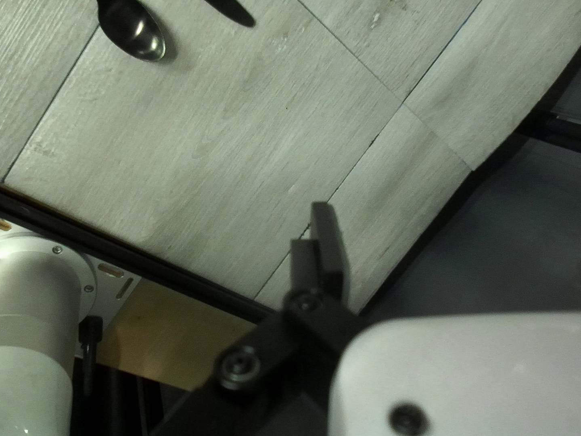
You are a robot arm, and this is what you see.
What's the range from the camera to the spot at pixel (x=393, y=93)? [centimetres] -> Looks like 51 cm.
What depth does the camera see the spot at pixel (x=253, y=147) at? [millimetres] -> Close to 474 mm.
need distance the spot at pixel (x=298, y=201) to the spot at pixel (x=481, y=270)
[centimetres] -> I'd say 30 cm.
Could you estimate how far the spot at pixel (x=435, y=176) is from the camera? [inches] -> Roughly 23 in.
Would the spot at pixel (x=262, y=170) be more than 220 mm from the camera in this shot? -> Yep.
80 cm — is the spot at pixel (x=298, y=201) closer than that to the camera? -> Yep.
